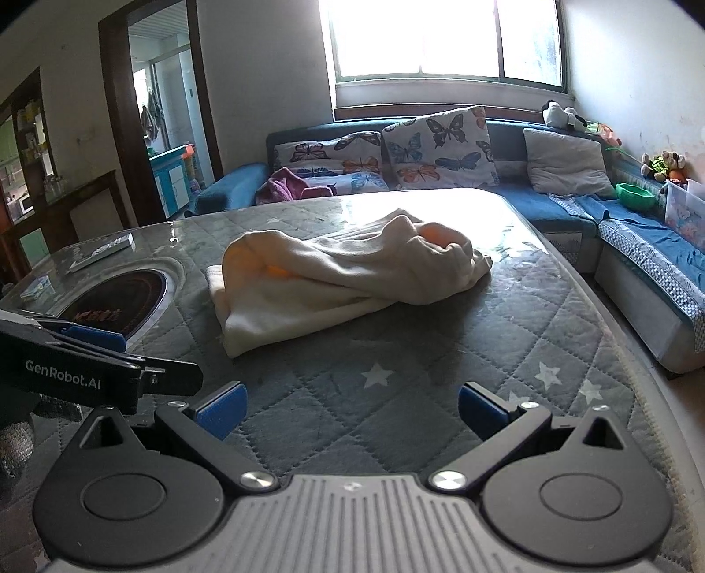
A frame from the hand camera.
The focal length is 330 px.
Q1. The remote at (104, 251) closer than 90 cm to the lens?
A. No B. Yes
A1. B

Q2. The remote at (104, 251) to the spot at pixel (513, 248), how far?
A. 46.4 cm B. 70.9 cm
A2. B

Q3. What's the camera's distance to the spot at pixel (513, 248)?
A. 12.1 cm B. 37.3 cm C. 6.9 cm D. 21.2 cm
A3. B

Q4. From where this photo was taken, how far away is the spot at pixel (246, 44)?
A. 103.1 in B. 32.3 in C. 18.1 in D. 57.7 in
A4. D

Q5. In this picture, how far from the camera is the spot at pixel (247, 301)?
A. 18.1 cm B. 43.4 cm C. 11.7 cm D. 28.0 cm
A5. D

